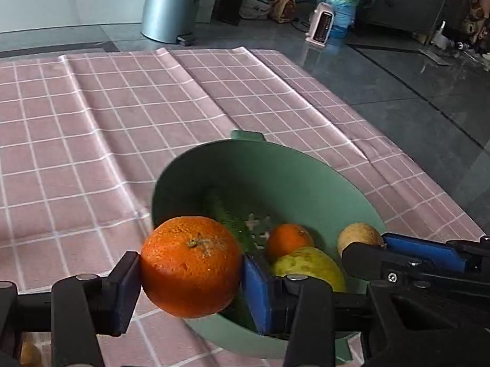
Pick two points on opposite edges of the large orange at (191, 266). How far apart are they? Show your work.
Physical span ≈ 3.9 cm
Opposite edges: (191, 216), (191, 318)
Span in pixels = 318 - 216 = 102 px
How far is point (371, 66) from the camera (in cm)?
214.7
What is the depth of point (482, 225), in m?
1.19
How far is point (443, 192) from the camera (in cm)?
51.3
